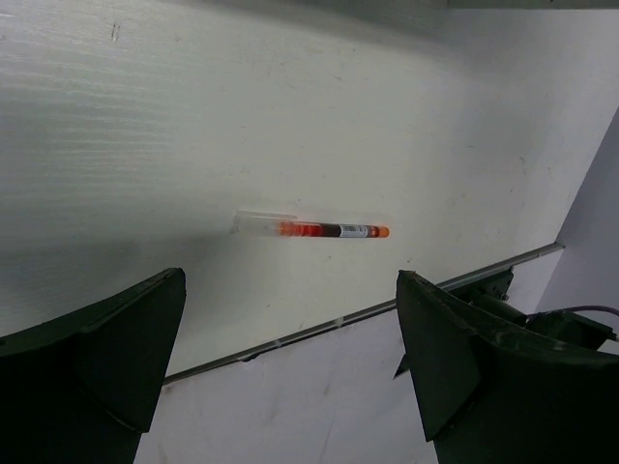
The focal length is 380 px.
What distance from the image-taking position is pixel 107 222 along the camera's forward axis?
0.186m

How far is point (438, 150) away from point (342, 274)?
0.132 metres

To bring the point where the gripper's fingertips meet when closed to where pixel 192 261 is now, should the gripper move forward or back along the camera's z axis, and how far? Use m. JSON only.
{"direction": "forward", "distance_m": 0.074}

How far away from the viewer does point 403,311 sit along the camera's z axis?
0.138 m

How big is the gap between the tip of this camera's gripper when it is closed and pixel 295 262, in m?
0.126

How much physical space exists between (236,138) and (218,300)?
105 mm

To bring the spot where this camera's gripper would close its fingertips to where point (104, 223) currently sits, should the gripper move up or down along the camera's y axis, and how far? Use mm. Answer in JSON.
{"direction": "up", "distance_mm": 23}

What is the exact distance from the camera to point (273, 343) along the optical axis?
0.987ft

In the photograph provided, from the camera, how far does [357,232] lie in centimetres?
29.5

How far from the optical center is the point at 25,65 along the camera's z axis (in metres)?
0.143

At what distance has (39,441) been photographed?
0.073m

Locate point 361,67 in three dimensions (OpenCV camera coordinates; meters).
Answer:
(0.037, -0.105, 0.235)

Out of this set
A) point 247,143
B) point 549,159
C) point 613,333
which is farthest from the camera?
point 549,159

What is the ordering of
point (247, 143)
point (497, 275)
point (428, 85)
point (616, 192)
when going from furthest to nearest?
point (616, 192)
point (497, 275)
point (428, 85)
point (247, 143)

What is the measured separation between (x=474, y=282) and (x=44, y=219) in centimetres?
45.1

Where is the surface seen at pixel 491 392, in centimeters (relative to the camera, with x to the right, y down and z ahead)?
(3.7, 3.0, 7.3)

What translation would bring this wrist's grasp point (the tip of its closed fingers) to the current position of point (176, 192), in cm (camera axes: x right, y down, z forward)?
(-6.1, -3.9, 5.0)

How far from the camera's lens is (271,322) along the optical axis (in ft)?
0.945

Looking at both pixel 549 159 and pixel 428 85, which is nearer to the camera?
pixel 428 85

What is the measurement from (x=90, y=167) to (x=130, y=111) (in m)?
0.031

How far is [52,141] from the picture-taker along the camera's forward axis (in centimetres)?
15.8

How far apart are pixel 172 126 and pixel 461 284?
386 millimetres

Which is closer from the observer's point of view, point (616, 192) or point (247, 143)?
point (247, 143)

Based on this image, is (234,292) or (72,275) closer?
(72,275)

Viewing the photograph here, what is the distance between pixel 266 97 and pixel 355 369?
29.4 cm

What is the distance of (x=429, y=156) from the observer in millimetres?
317

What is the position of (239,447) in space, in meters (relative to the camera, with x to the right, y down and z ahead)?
(-0.055, 0.185, 0.330)
